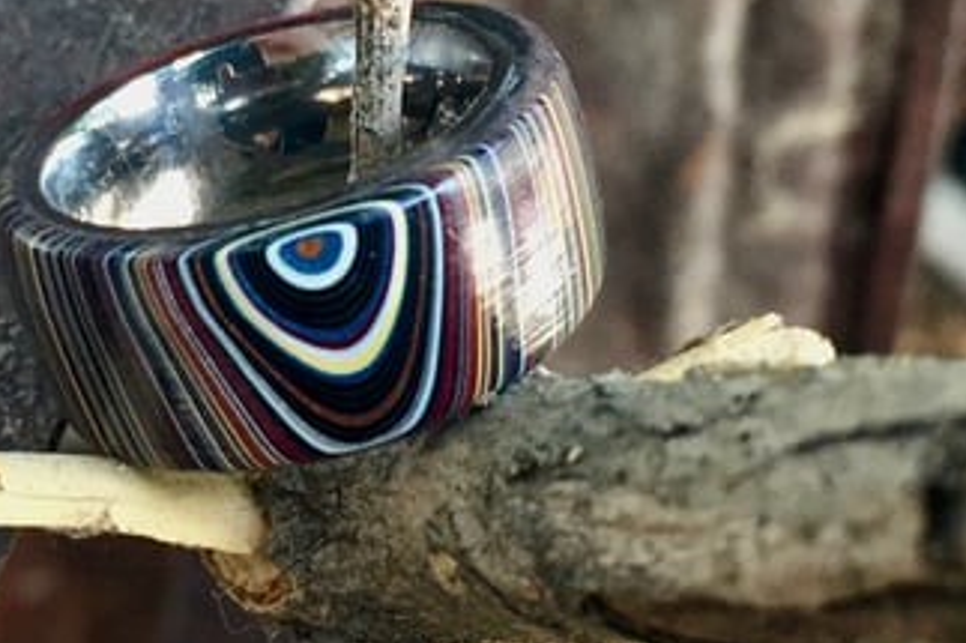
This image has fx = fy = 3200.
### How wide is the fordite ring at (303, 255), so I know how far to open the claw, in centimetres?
2.2 centimetres

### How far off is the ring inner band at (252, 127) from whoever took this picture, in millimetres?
139 millimetres

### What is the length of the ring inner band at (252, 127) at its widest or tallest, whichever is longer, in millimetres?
21 millimetres

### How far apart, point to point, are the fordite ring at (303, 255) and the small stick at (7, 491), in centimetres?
1.6 centimetres

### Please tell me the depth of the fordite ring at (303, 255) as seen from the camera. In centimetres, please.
12.0 centimetres

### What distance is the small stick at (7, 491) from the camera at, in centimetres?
12.5 centimetres

